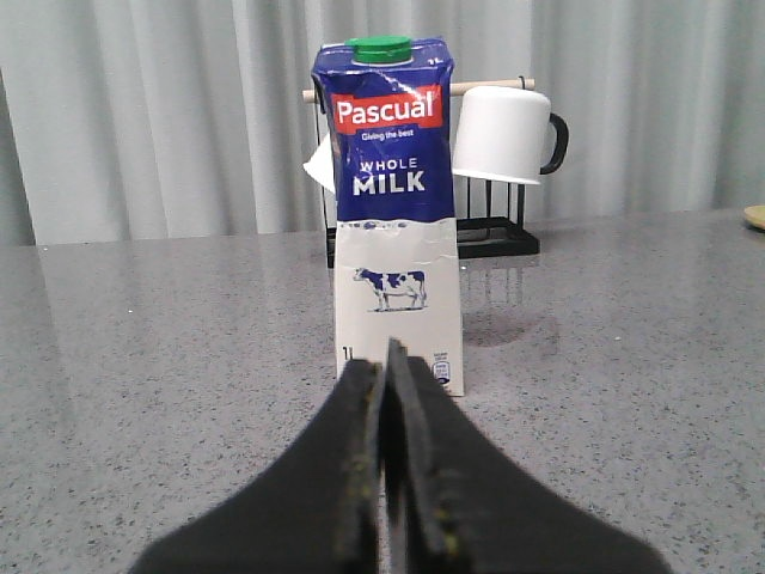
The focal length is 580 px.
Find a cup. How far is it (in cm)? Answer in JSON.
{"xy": [503, 120], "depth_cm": 55.9}
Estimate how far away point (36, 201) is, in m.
0.769
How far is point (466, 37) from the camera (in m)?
0.738
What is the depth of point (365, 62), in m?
0.299
